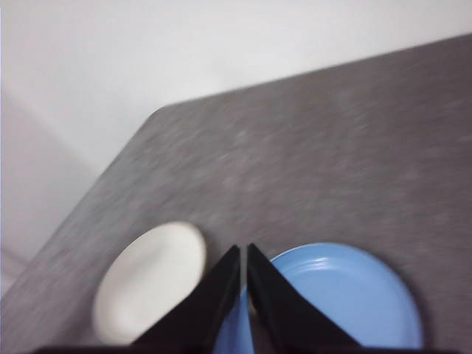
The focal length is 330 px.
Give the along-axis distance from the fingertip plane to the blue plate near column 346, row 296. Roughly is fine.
20 cm
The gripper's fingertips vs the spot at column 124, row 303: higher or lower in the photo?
higher
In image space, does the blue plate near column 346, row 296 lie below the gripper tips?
yep
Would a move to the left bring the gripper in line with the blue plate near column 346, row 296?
nope
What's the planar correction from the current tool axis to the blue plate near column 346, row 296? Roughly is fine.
right 12 cm / down 19 cm
